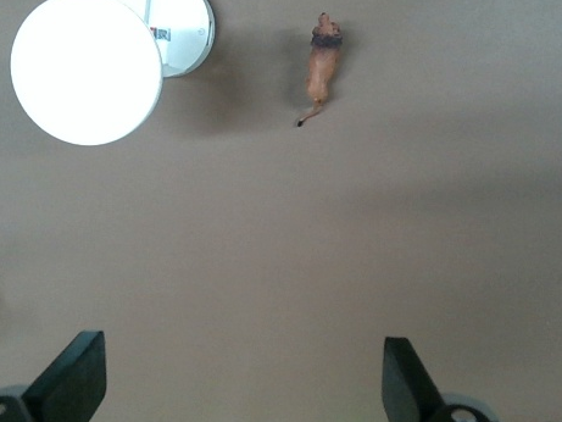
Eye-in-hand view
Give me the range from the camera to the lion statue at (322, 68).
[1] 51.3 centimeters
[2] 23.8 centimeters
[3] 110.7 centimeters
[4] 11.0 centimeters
1
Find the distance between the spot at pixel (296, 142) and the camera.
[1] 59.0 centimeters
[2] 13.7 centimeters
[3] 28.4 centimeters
1
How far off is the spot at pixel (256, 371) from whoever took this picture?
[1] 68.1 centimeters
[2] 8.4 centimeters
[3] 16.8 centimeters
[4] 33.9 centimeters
1
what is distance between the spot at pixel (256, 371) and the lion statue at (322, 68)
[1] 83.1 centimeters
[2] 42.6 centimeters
2
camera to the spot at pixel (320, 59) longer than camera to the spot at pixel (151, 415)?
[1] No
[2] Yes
1
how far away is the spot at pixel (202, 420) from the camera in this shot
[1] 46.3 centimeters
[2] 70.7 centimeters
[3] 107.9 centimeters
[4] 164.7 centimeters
2
